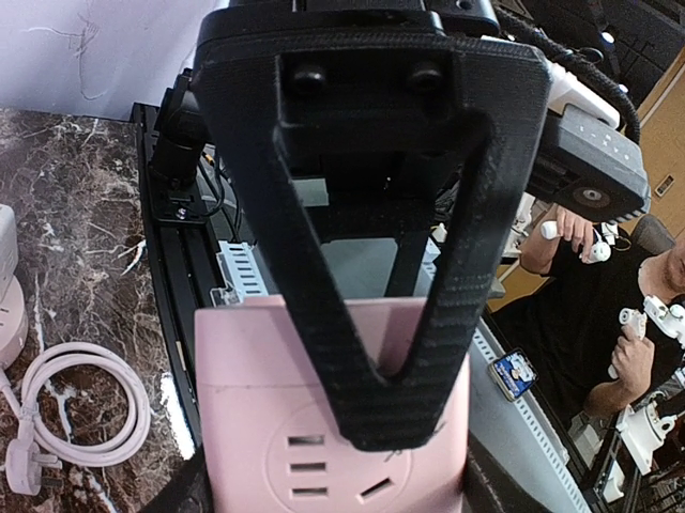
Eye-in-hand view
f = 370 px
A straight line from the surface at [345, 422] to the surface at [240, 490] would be 2.9 cm long.
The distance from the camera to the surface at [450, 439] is 7.0 cm.
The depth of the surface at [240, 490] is 6.6 cm.
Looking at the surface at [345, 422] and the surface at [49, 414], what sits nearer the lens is the surface at [345, 422].
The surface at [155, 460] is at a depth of 22.2 cm.
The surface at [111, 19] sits 41.7 cm from the camera.
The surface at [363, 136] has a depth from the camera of 6.4 cm.
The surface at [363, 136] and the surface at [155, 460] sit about 27.2 cm from each other.
